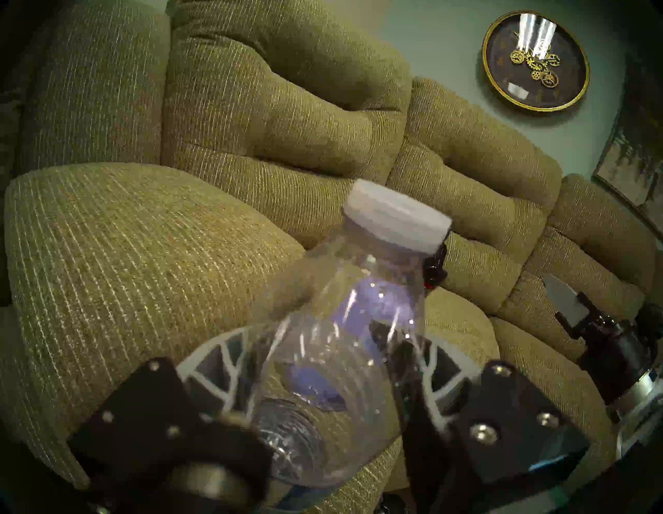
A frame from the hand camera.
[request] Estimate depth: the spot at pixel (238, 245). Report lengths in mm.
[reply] That's 260 mm.
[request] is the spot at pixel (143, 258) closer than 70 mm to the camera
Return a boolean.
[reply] false
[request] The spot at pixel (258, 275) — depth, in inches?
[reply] 10.0 in, roughly.
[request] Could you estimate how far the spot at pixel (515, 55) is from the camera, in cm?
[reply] Approximately 103.1 cm.
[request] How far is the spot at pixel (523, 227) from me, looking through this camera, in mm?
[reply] Roughly 858 mm from the viewpoint.
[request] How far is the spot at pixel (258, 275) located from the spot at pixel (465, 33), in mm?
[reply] That's roughly 1772 mm.
